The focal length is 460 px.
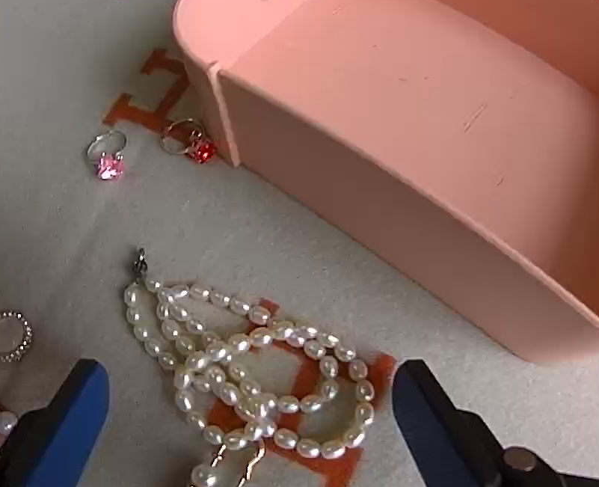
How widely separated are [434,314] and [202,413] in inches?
2.97

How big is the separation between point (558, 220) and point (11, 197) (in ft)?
0.672

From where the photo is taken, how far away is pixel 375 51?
171 millimetres

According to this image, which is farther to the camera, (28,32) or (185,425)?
(28,32)

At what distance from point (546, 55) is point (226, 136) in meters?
0.142

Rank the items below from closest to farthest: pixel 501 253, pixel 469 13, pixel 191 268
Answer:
pixel 501 253
pixel 191 268
pixel 469 13

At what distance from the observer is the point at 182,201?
0.150 metres

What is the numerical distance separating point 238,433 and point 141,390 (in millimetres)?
32

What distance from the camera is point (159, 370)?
0.425 ft

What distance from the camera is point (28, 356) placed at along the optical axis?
130 mm

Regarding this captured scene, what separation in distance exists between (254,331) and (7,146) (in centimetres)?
13.2

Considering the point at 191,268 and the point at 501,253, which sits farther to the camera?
the point at 191,268

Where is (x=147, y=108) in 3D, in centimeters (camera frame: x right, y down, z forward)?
(-5.8, -5.3, 16.6)

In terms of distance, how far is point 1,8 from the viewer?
0.663ft

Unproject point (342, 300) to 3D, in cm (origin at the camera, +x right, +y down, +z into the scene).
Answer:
(1.3, 1.7, 13.8)

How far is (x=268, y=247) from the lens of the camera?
0.144 m

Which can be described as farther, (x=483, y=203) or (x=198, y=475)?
(x=483, y=203)

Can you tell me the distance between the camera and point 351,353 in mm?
129

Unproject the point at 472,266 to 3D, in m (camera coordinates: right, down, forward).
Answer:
(0.042, 0.006, 0.107)

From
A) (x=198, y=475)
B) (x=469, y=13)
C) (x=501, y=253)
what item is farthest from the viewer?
(x=469, y=13)

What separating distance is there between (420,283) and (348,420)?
4.6 cm

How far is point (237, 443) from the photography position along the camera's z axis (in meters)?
0.120

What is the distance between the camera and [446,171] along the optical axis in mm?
151
